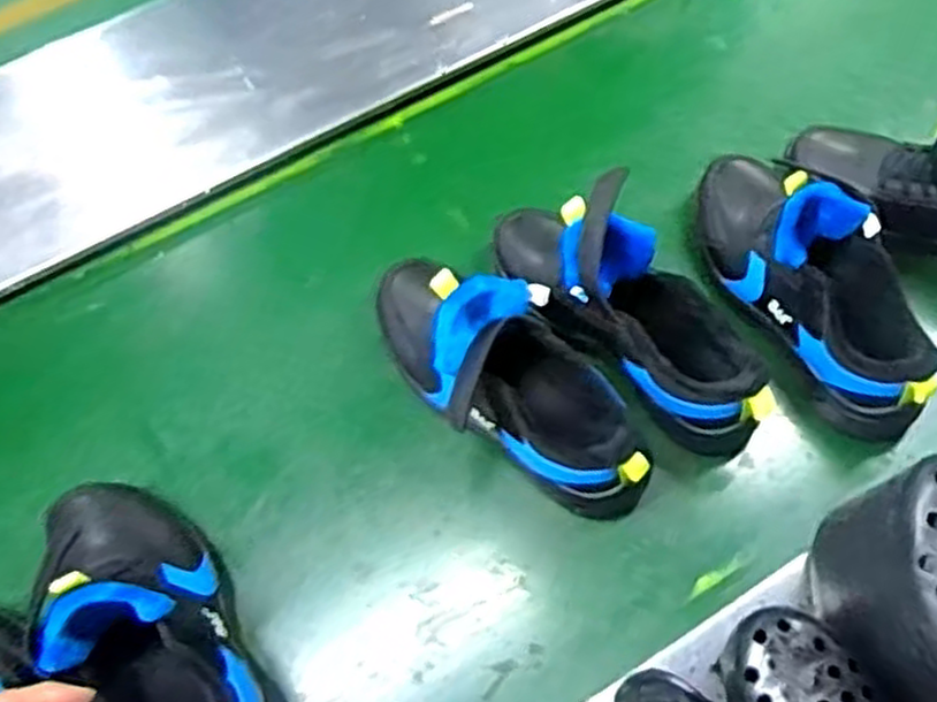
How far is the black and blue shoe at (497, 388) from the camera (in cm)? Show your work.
Edges: (411, 259), (609, 520)
Actual span across the line of sight ~ 26.4 cm
Apparent span = sqrt((609 - 411)**2 + (520 - 259)**2) = 328 px
Focal length ~ 880 px
Distance from the camera = focal length * actual span / apparent span = 880 * 26.4 / 328 = 70.8 cm
